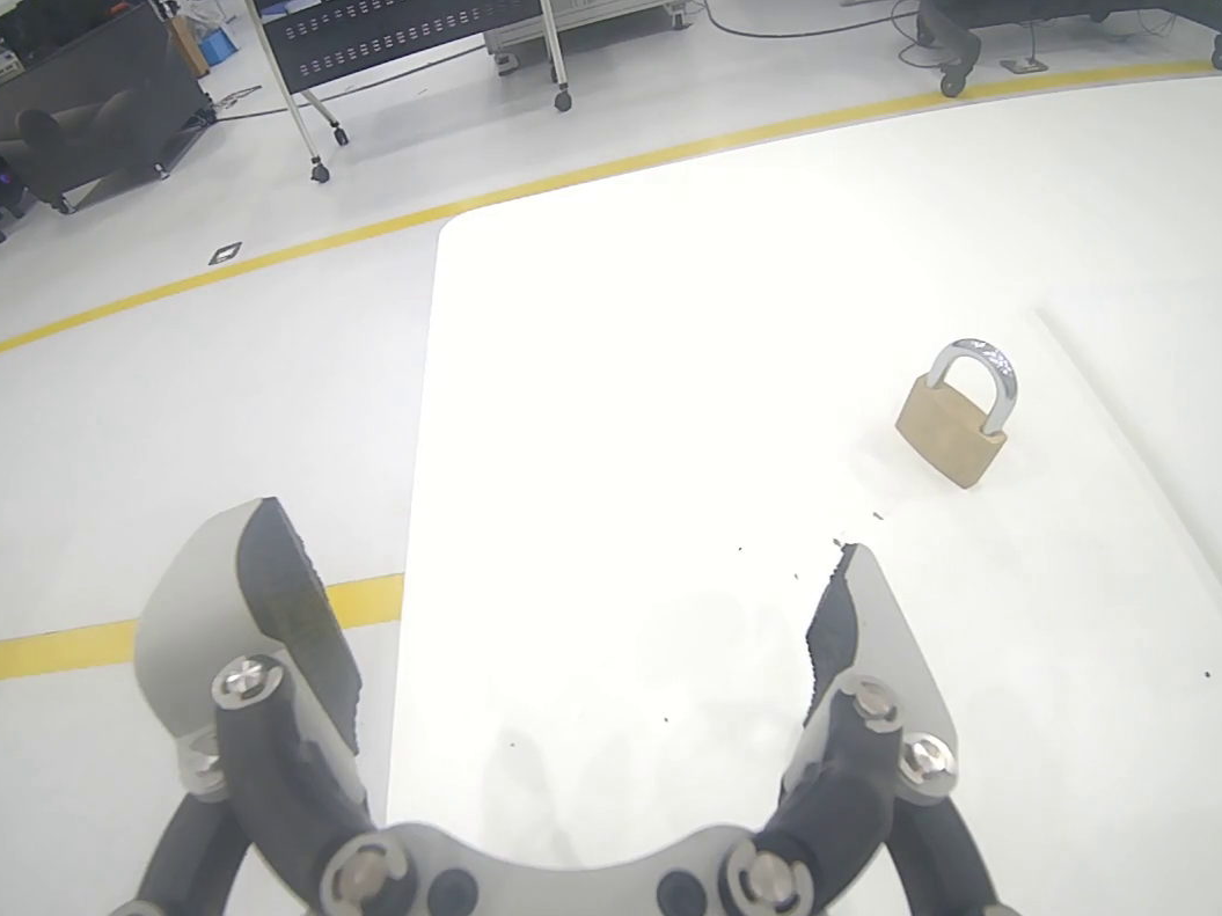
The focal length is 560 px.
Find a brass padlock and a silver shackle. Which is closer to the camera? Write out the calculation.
Brass padlock: at (944, 426), depth ≈ 23.9 cm
Silver shackle: at (980, 350), depth ≈ 20.8 cm
Compare the depths: 20.8 < 23.9
Closer: silver shackle
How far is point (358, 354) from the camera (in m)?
1.580
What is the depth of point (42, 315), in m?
2.236
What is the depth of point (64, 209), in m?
2.936
